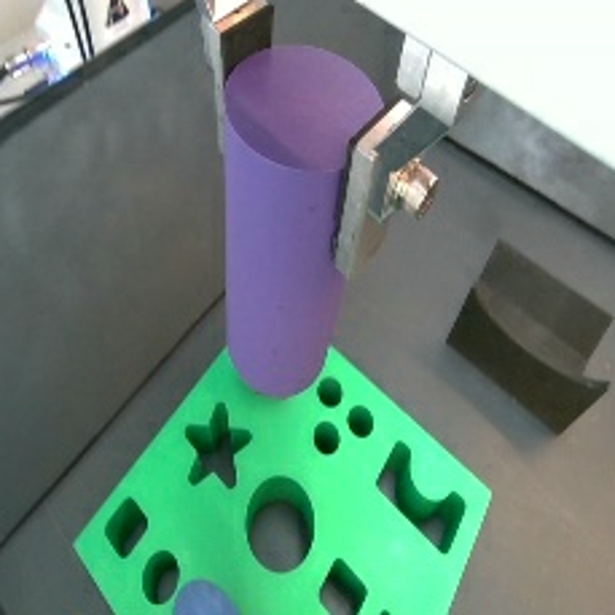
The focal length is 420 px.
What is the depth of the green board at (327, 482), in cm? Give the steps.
True size ≈ 28.3 cm
Opposite edges: (122, 482), (479, 482)
Size in the image = 479 − 122 = 357 px
Distance from the camera = focal length × true size / size in the image = 420 × 28.3 / 357 = 33.3 cm
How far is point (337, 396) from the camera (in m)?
0.389
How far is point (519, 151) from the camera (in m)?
0.542
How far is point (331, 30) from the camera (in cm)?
55.4
